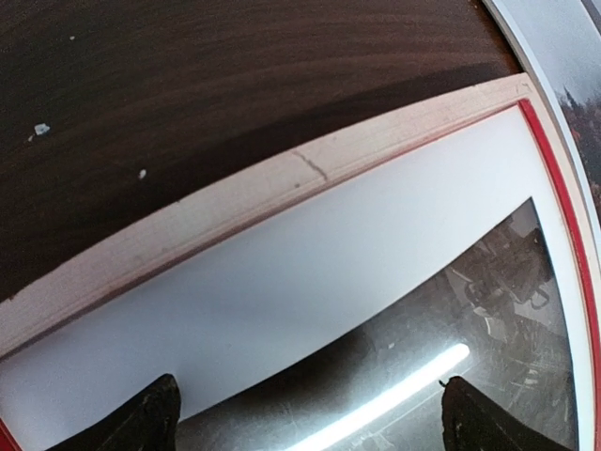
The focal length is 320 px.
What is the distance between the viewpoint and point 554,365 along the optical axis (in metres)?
0.154

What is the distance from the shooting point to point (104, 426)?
0.058m

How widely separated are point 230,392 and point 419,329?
8.2cm

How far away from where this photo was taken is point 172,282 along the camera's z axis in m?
0.102

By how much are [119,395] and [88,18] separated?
0.167 metres

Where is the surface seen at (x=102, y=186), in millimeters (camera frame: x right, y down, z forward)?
(-77, -18, 101)

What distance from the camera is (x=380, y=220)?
12.3 cm

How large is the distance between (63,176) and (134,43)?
6.5 centimetres

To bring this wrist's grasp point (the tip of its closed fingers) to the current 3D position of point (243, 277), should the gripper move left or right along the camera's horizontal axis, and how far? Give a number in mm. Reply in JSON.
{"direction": "left", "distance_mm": 24}

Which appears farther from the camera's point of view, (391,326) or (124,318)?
(391,326)

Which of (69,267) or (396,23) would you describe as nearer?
(69,267)

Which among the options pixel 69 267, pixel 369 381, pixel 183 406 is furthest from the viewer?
pixel 369 381

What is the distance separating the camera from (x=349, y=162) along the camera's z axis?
0.106 meters

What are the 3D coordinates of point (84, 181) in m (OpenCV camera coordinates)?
(-0.086, -0.020, 0.099)

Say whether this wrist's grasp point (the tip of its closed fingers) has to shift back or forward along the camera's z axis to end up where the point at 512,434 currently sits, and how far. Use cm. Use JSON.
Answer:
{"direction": "back", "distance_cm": 3.8}

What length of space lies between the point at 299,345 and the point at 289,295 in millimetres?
19

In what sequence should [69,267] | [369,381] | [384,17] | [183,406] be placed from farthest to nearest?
[384,17] > [369,381] > [183,406] > [69,267]

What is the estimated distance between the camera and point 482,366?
0.447ft

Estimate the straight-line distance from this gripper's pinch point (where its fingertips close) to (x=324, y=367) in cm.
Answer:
2.3

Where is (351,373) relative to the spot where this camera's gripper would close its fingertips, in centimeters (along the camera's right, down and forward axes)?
(1.6, 0.3, 2.5)

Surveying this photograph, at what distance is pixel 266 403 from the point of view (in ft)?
0.355

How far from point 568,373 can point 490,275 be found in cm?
12.5

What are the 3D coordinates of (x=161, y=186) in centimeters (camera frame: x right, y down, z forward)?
(-5.4, -1.8, 10.7)

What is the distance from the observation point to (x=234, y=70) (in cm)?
11.8

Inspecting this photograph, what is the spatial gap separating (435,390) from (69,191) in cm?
17.8

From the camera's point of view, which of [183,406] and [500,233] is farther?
[500,233]

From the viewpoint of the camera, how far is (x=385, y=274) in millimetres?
123
